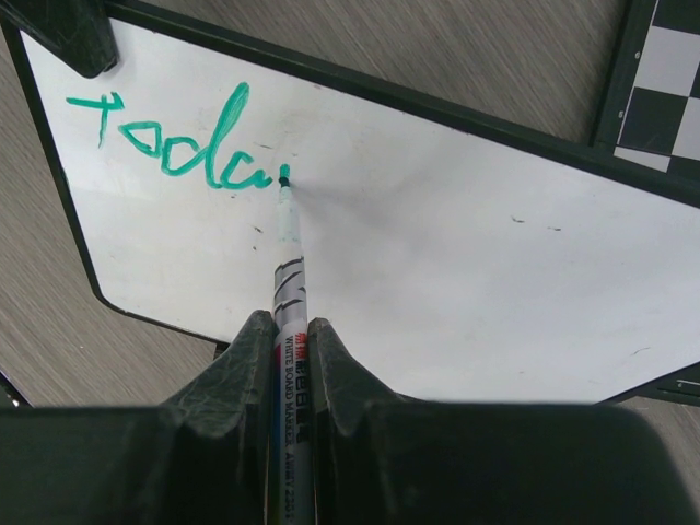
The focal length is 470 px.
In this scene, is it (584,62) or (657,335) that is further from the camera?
(584,62)

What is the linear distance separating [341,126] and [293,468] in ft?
0.33

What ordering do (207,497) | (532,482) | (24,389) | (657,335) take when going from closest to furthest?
1. (532,482)
2. (207,497)
3. (657,335)
4. (24,389)

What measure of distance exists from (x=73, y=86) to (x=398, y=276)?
0.463 ft

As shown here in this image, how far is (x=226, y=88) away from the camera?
0.14 m

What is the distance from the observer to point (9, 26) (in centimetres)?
13.8

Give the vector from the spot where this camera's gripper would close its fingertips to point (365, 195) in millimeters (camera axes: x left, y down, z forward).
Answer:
(-24, -44, 21)

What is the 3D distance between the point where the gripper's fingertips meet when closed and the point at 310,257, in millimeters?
61

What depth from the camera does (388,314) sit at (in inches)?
8.85

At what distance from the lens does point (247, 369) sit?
9.6 cm

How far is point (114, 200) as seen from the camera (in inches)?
8.07

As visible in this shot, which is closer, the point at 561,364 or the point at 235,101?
the point at 235,101

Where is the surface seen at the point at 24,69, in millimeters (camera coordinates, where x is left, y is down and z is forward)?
(113, -67, 153)

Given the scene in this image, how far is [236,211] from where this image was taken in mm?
192

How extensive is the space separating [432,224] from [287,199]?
0.05 meters

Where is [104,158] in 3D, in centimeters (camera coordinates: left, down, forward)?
(10.0, -4.3, 18.4)

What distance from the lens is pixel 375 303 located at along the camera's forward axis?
0.22 m

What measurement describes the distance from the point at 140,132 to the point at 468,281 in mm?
138

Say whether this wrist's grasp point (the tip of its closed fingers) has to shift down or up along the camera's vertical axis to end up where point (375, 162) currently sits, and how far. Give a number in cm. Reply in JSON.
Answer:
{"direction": "up", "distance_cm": 5.3}

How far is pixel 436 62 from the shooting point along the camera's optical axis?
314 millimetres

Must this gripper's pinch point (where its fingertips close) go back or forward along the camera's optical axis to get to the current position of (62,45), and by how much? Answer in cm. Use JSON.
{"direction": "back", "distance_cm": 1.8}

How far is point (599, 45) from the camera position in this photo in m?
0.33

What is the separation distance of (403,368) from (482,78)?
7.69 inches

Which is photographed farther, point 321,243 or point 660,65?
point 660,65

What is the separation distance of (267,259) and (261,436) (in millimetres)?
130

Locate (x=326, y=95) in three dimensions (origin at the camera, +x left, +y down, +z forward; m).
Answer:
(0.007, -0.050, 0.141)

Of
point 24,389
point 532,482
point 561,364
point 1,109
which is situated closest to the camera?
point 532,482
